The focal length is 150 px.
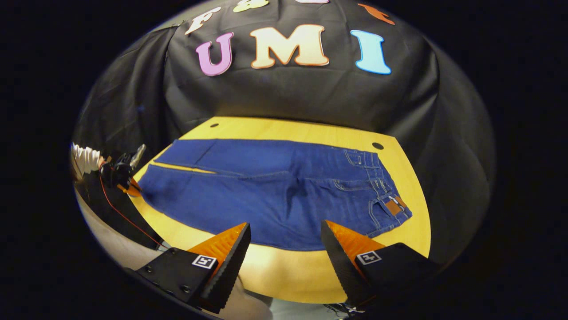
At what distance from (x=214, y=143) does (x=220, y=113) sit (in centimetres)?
32.3

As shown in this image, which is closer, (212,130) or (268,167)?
(268,167)

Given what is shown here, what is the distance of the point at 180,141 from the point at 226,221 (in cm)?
55.1

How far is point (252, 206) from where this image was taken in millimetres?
305

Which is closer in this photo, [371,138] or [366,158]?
[366,158]

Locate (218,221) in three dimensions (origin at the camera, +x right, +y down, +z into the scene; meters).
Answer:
(-0.149, 0.146, 0.270)

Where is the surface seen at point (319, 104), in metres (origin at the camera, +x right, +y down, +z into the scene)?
(0.157, -0.306, 0.580)

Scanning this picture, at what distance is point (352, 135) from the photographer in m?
0.57

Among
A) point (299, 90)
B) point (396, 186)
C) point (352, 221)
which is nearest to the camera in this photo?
point (352, 221)

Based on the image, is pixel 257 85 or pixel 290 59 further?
pixel 257 85

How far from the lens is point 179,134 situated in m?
0.93

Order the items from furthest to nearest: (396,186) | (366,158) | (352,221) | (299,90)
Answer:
(299,90) > (366,158) > (396,186) > (352,221)

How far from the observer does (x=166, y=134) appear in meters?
0.91

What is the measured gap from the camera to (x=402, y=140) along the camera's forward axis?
54.2cm

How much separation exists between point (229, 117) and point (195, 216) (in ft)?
2.25

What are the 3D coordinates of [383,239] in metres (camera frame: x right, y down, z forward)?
(0.218, 0.191, 0.214)

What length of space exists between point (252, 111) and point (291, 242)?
0.68 m

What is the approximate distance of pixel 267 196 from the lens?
32.7cm

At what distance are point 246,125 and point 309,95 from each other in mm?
342

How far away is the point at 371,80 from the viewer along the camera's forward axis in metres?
0.42

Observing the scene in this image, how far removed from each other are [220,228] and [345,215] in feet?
0.90

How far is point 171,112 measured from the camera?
0.78 metres

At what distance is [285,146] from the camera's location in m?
0.49
